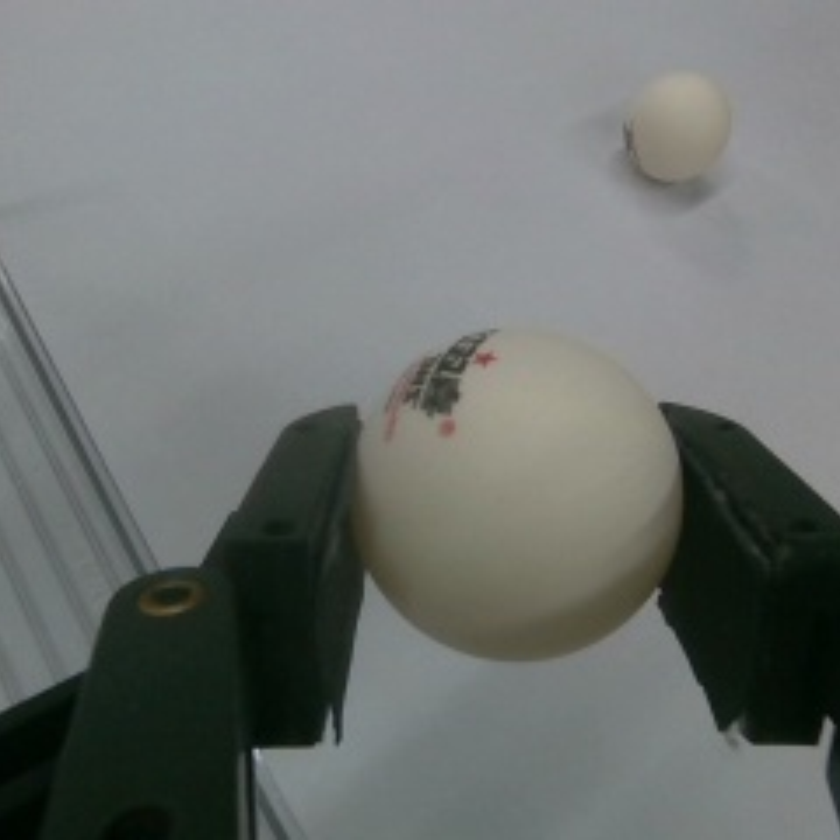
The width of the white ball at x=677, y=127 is 37 millimetres.
